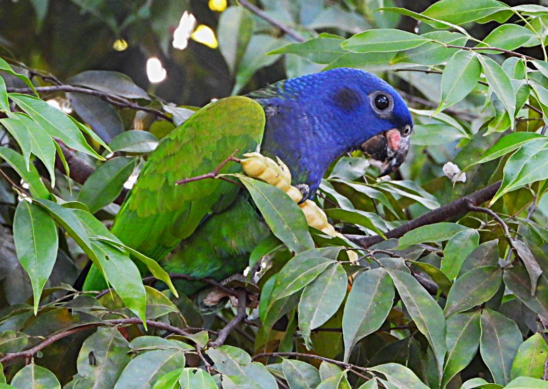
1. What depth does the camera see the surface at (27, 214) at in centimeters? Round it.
48 centimetres.
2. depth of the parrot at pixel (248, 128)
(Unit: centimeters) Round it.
65 centimetres.
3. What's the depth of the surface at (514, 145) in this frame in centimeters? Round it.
52 centimetres.
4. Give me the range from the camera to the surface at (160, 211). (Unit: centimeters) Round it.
66 centimetres.
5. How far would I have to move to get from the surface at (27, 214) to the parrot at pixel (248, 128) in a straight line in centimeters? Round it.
21 centimetres.
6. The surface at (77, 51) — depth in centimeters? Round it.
93 centimetres.
